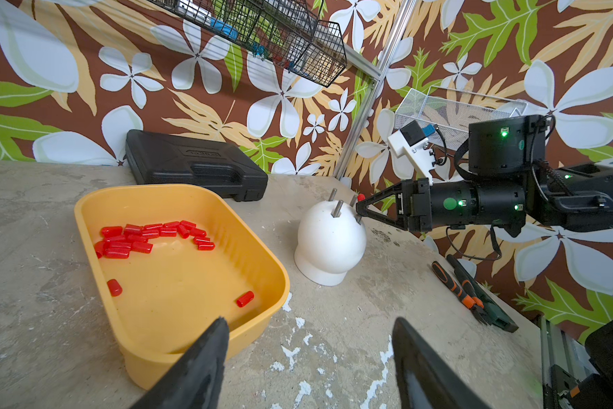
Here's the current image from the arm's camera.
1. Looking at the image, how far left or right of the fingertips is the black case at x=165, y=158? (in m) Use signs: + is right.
-0.259
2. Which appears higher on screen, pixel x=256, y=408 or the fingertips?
the fingertips
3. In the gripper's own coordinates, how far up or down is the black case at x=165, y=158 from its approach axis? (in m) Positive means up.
-0.035
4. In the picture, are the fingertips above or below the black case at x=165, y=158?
below
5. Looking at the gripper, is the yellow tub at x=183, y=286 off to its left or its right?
left
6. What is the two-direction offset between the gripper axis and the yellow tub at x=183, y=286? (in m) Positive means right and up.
-0.159, -0.129
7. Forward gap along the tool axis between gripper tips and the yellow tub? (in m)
0.147
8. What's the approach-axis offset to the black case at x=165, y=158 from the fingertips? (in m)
0.331
